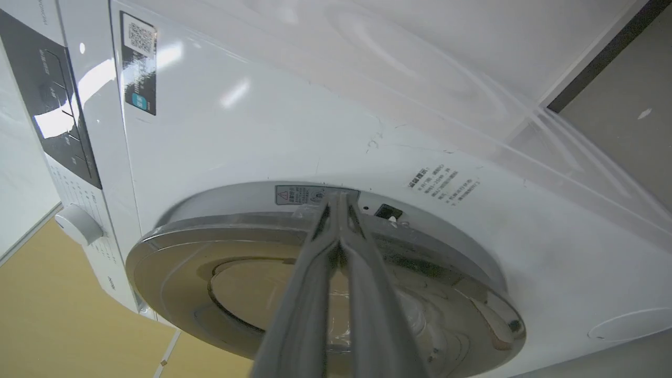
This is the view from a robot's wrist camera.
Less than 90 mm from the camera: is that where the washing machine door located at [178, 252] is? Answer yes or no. No
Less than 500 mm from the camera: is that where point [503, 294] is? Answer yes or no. Yes
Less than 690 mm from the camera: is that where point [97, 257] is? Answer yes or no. Yes
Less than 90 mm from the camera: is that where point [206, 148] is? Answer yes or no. No
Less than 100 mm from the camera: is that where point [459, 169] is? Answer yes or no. No
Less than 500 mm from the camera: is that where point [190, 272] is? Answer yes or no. Yes
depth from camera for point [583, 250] 234 mm, roughly.
